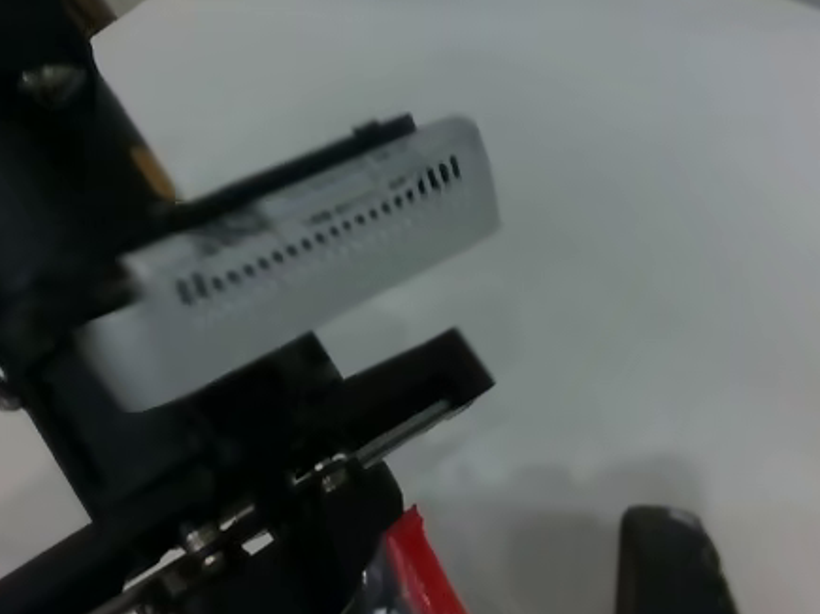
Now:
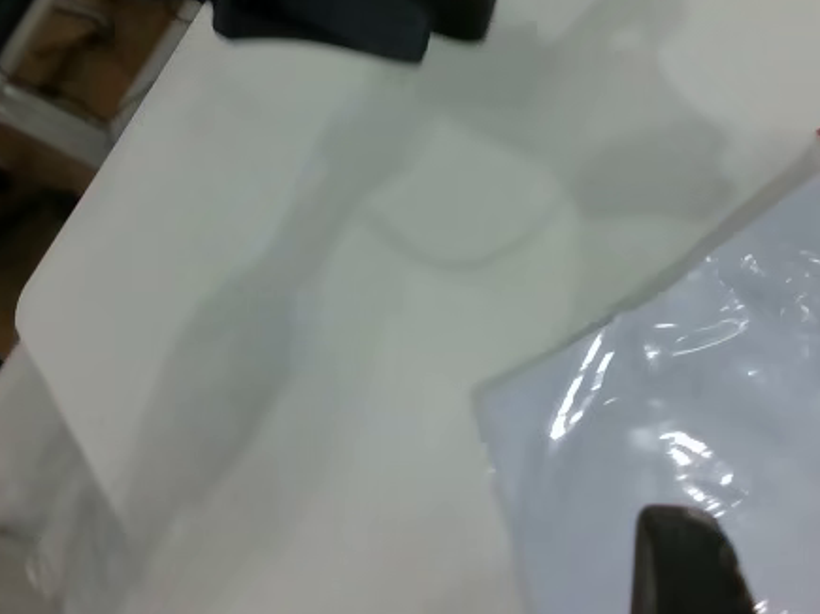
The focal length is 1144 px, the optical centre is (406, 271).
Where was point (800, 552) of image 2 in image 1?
out of view
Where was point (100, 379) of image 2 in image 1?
out of view
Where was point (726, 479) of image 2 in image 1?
out of view
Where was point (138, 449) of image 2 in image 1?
out of view
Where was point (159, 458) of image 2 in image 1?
out of view
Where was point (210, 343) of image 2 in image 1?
out of view
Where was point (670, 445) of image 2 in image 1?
out of view
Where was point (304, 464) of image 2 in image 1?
out of view
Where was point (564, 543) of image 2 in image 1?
out of view
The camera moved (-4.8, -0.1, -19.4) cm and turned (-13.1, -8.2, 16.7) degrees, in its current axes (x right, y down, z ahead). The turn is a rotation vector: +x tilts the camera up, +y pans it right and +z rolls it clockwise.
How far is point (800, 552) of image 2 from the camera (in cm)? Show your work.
Match in image 1: out of view, so can't triangulate
Depth ≈ 41.7 cm
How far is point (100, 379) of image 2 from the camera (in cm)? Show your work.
Match in image 1: out of view, so can't triangulate
Depth ≈ 76.9 cm
